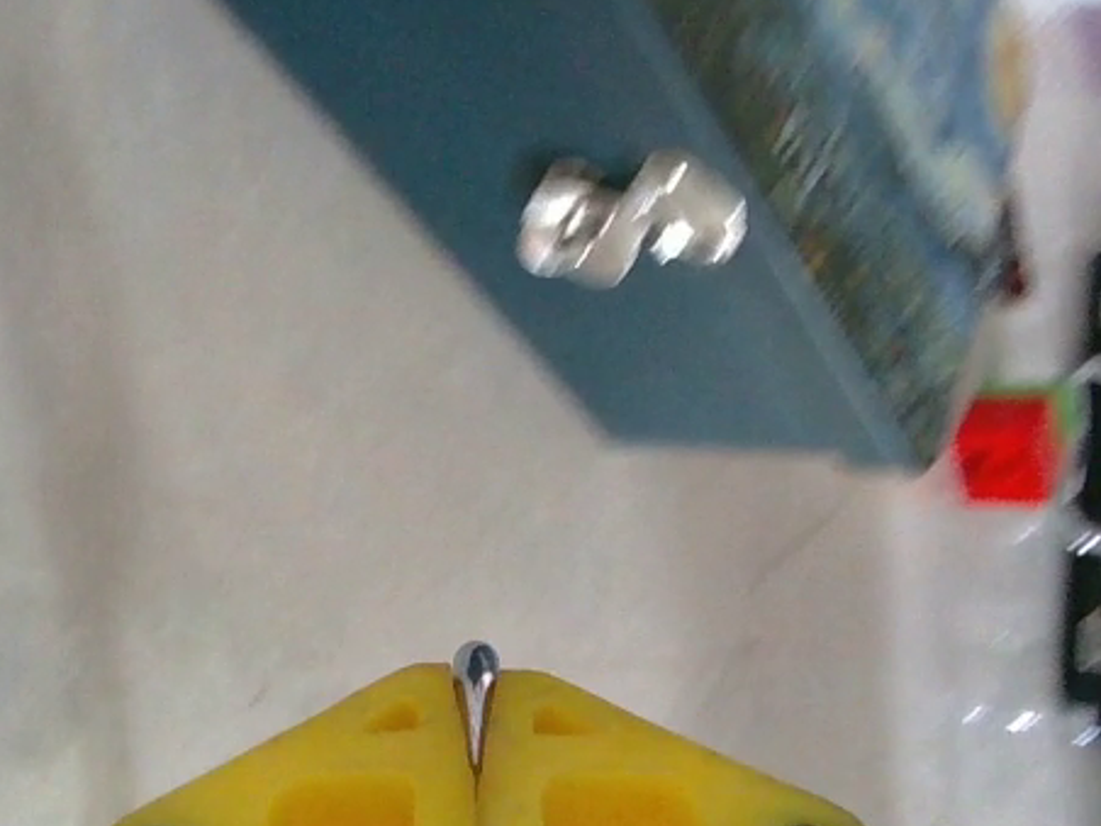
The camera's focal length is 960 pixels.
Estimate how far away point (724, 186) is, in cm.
14.5
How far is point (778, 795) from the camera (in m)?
0.07
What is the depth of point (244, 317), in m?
0.17
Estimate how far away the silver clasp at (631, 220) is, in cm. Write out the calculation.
True size ≈ 3.8 cm
Opposite edges: (520, 232), (745, 208)
Size in pixels = √((745 - 520)² + (232 - 208)²) = 226 px
Distance = focal length · true size / size in pixels = 960 · 3.8 / 226 = 16.1 cm
